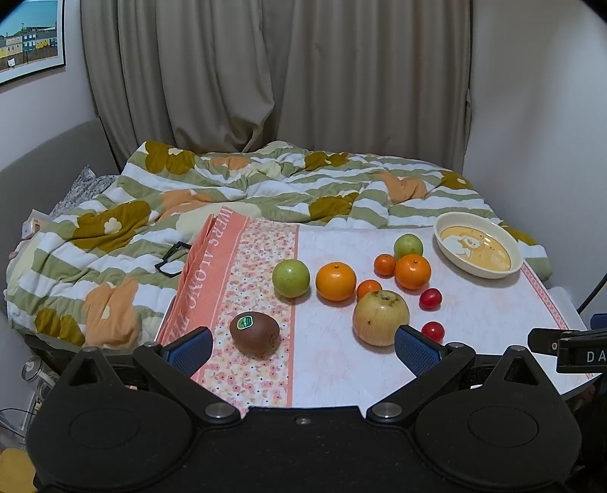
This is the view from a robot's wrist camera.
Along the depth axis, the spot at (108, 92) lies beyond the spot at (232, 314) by 72.6 cm.
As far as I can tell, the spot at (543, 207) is 81.2 cm from the camera.
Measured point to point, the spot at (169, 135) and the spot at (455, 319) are 162.6 cm apart.
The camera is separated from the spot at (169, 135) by 136.6 cm.
